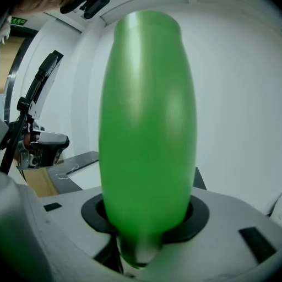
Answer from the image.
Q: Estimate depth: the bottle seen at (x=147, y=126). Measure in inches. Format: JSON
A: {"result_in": 1.6}
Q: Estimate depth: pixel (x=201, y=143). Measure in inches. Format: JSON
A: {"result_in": 17.1}
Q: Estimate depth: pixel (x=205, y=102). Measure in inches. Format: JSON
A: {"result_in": 15.2}
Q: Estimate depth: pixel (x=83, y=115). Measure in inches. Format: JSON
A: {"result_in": 29.4}
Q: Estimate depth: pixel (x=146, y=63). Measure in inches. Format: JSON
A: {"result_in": 1.5}
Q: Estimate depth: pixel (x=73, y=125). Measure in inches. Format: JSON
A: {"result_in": 26.3}
